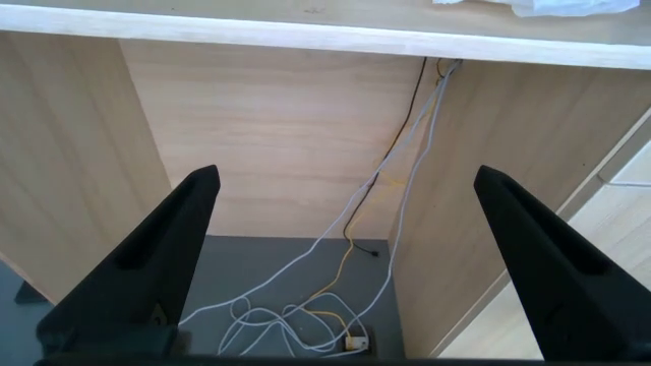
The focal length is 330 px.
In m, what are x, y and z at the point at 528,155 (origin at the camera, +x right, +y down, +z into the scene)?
(0.307, -0.058, 0.503)

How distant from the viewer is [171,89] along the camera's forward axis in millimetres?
799

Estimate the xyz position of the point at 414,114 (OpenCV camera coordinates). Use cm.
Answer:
(22.7, -20.2, 85.4)

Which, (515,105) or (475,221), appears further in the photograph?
(475,221)

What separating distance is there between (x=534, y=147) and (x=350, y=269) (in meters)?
0.793

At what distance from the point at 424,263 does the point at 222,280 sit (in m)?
0.671

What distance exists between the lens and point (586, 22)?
257mm

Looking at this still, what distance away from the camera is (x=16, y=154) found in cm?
50.5

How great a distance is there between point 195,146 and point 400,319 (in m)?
0.826

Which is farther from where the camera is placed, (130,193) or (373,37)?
(130,193)

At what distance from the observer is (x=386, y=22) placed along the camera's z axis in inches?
9.66

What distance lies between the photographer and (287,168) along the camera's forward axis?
3.285ft

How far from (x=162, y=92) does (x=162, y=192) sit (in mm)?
307

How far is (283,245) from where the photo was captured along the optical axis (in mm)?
1221

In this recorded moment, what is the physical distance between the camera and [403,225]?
107.2 centimetres

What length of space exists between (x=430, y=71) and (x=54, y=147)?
0.766 m

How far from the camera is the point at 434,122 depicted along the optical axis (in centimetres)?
84.3

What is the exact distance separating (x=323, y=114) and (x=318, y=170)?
19.7 cm

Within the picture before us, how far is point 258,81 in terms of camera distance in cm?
79.4

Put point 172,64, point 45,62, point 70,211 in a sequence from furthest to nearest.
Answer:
point 172,64 > point 70,211 > point 45,62

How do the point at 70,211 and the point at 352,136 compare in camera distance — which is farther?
the point at 352,136

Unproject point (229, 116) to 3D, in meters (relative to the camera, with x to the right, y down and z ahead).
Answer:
(-0.250, -0.198, 0.860)

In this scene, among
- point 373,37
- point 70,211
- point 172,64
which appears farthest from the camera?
point 172,64
